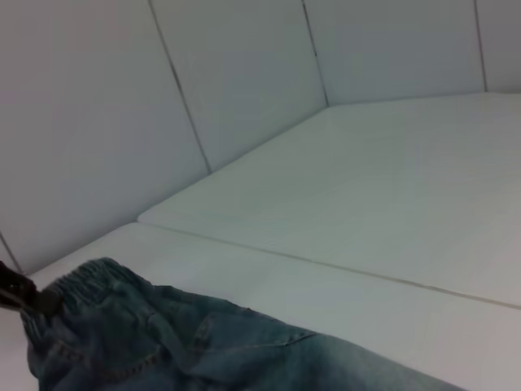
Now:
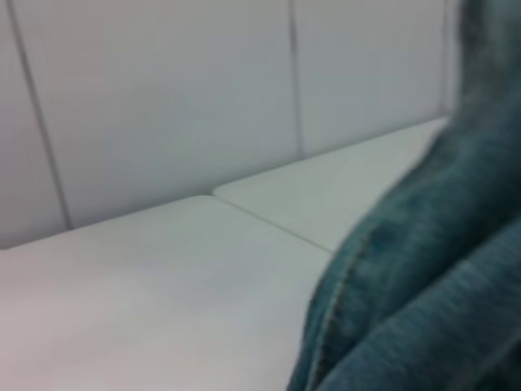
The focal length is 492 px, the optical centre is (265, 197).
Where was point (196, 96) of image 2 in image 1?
[104, 144]
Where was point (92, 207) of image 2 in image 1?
[40, 252]
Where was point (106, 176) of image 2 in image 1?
[45, 225]
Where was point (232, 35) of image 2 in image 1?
[120, 89]
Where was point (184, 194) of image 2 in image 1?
[116, 224]
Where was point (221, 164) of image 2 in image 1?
[141, 193]
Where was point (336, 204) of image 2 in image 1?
[232, 201]
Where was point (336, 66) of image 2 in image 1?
[218, 90]
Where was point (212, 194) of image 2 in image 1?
[137, 220]
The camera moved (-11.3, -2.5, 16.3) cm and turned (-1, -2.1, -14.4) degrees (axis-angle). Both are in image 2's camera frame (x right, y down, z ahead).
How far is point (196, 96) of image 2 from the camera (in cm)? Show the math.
Match in image 1: (104, 144)
Lens distortion: small
Without the rotation = (104, 144) rotated by (1, 2.1, 14.4) degrees = (142, 100)
Shift in x = 142 − 196 = -54 px
Pixels from centre = 142 − 265 = -123 px
Depth = (focal length × move right − pixels from centre × move ahead) / shift = (492 × (-11.3) − (-123) × 16.3) / (-54) = (-5559.6 − (-2004.9)) / (-54) = -3554.7 / (-54) = 65.8 cm
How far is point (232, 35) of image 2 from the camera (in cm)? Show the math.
Match in image 1: (120, 89)
Lens distortion: small
Without the rotation = (120, 89) rotated by (1, 2.1, 14.4) degrees = (171, 51)
Shift in x = 171 − 232 = -61 px
Pixels from centre = 171 − 265 = -94 px
Depth = (focal length × move right − pixels from centre × move ahead) / shift = (492 × (-11.3) − (-94) × 16.3) / (-61) = (-5559.6 − (-1532.2)) / (-61) = -4027.4 / (-61) = 66.0 cm
